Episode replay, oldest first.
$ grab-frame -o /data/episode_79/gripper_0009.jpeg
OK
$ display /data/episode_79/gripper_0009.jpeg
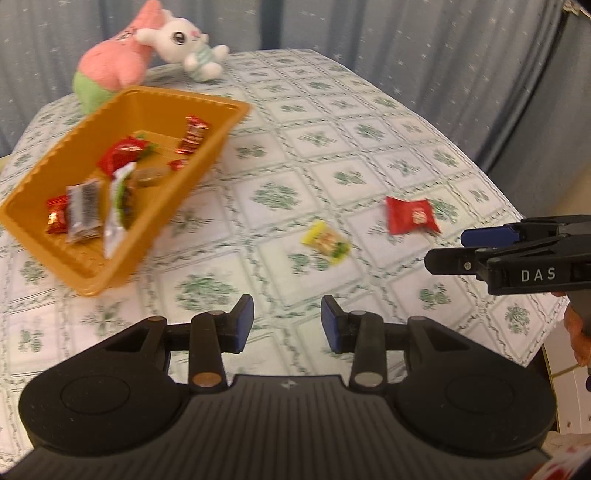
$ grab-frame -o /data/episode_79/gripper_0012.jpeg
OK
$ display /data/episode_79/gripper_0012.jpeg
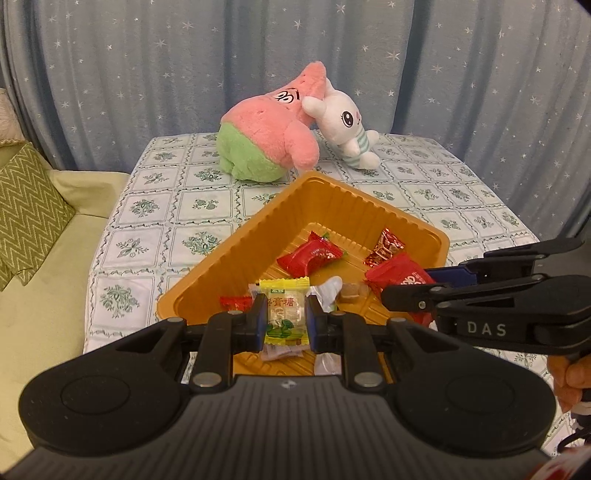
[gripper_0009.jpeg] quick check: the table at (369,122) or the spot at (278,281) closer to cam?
The spot at (278,281).
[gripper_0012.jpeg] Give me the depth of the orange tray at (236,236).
I'd say 281 mm.
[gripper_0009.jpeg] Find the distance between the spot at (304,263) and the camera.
Looks like 258 mm.
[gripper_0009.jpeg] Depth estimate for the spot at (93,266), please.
It's roughly 227 mm from the lens.
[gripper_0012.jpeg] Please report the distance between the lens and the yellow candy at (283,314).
Its depth is about 141 mm.
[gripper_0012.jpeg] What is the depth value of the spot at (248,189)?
It's 448 mm away.
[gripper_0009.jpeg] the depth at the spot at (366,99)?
The camera is 481 mm from the spot at (366,99).
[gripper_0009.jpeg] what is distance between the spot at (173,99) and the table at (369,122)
approx 316 mm
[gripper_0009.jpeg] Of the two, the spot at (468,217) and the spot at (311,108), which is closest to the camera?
The spot at (468,217) is closest.
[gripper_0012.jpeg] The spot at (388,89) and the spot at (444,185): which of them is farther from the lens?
The spot at (388,89) is further.
